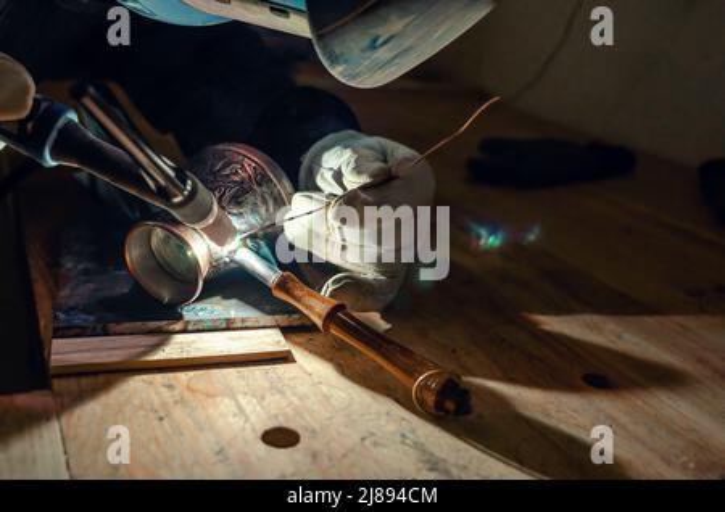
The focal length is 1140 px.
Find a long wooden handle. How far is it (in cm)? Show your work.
Location: (379, 350)
Edge pixels: (277, 279), (469, 411)
Apparent size = √((469 - 277)² + (411 - 279)²) = 233 px
Real size ≈ 15.0 cm
Depth = focal length · real size / apparent size = 1140 · 15.0 / 233 = 73.4 cm
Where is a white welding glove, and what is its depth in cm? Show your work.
Location: (337, 224)
Edge pixels: (355, 309), (360, 134)
Apparent size = √((360 - 355)² + (309 - 134)²) = 175 px
Real size ≈ 13.1 cm
Depth = focal length · real size / apparent size = 1140 · 13.1 / 175 = 85.3 cm
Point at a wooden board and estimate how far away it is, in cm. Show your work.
Location: (166, 351)
Edge pixels: (50, 358), (285, 345)
Apparent size = √((285 - 50)² + (358 - 345)²) = 235 px
Real size ≈ 15.8 cm
Depth = focal length · real size / apparent size = 1140 · 15.8 / 235 = 76.6 cm
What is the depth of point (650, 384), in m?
0.797
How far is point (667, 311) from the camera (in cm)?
91.7
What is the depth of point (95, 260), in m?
0.901
